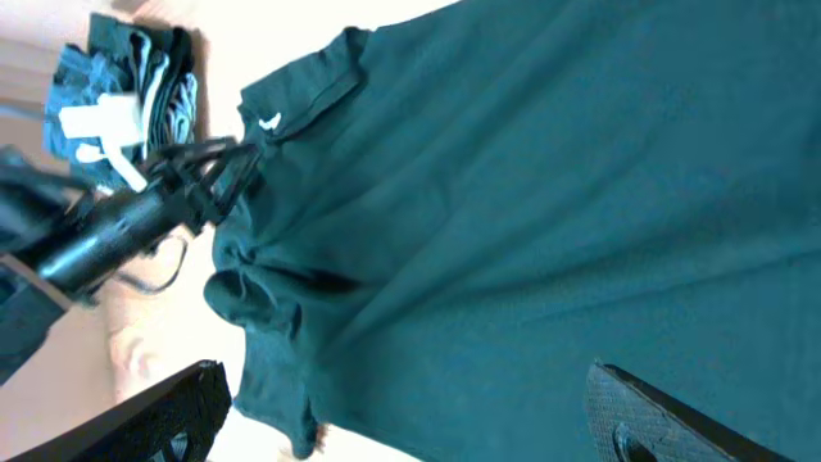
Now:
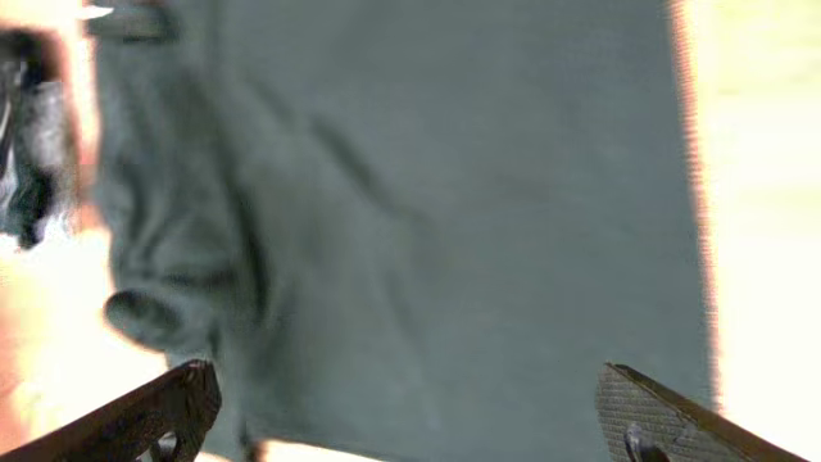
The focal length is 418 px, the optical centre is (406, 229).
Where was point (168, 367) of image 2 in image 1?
[251, 341]
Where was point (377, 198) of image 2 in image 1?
[471, 212]
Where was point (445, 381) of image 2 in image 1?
[514, 401]
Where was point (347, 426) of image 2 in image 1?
[408, 426]
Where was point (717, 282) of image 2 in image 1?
out of view
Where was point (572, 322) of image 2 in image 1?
[659, 365]
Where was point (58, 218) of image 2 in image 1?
hidden
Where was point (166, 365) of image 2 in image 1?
[249, 338]
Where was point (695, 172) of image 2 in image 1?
out of view
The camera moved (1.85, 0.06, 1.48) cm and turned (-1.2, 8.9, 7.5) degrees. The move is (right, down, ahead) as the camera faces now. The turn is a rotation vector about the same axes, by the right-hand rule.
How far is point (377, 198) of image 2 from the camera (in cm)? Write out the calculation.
Match in image 1: (471, 212)
Lens distortion: small
Corrected for the turn = (471, 212) rotated by (1.2, -8.9, -7.5) degrees = (402, 199)
Disparity in x = 402 - 377 = 25 px
Pixels from centre = 402 - 406 = -4 px
Depth = (focal length × move right - pixels from centre × move ahead) / disparity = (418 × 1.85 - (-4) × 1.48) / 25 = (773.3 - (-5.92)) / 25 = 779.22 / 25 = 31.2 cm
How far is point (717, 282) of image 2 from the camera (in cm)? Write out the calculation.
Match in image 1: out of view, so can't triangulate
Estimated depth ≈ 22.6 cm
